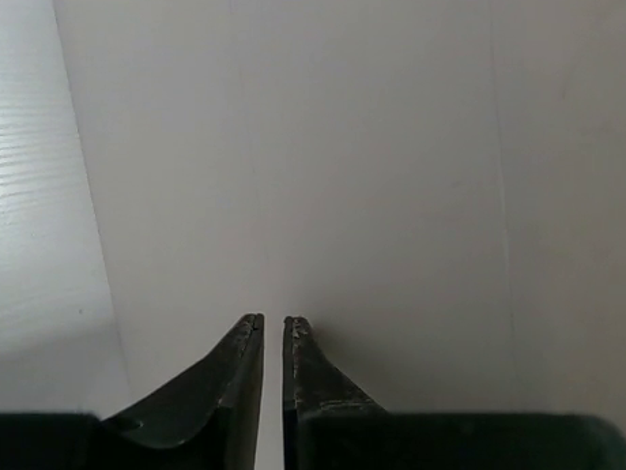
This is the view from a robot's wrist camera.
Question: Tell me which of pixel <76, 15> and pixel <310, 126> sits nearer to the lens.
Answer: pixel <310, 126>

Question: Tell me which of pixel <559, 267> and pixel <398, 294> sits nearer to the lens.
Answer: pixel <559, 267>

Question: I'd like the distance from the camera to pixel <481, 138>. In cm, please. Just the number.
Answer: 10.0

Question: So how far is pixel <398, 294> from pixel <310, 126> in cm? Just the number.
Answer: 4.6

